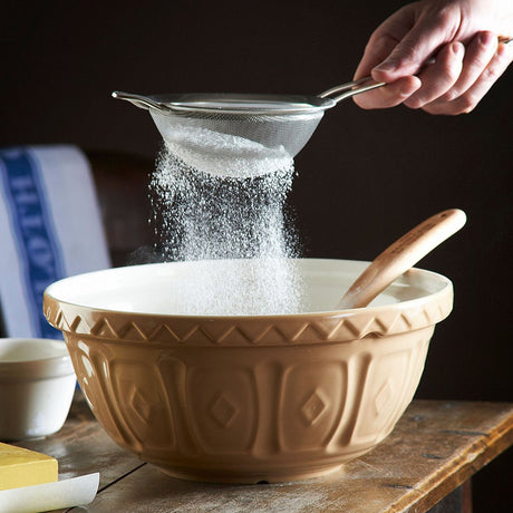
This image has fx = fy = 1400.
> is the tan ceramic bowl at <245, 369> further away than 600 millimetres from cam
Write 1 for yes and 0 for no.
1
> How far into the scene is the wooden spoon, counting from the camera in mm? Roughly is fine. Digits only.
1000
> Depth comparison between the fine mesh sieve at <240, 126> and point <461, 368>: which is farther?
point <461, 368>
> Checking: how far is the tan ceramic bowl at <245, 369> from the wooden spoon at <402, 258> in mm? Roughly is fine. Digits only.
162
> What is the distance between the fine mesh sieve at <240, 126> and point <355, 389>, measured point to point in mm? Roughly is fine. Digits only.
246
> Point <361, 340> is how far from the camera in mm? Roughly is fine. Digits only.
918
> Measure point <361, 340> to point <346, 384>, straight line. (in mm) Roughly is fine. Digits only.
31
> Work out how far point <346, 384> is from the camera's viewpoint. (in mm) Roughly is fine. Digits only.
924
